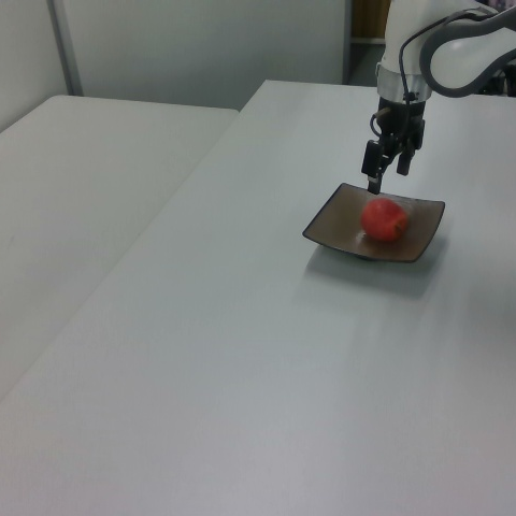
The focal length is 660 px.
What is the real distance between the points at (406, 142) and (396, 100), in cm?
10.5
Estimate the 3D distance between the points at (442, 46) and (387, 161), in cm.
25.4
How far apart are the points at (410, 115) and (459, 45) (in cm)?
19.2
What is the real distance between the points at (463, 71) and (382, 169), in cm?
25.4
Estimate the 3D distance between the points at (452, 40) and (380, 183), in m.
0.30
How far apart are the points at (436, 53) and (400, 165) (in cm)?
32.2
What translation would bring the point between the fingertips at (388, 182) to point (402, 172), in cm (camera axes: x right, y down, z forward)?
3.1, -2.0, 2.2
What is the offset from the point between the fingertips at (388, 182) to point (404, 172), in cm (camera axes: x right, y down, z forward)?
3.4, -2.0, 1.9
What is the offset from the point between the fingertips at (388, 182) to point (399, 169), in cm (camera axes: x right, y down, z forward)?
2.6, -2.7, 2.4
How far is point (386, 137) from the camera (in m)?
1.10
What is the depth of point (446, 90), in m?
0.93
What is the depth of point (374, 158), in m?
1.09
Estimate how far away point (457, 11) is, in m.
0.96
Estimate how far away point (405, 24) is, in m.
0.98
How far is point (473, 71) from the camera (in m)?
0.89
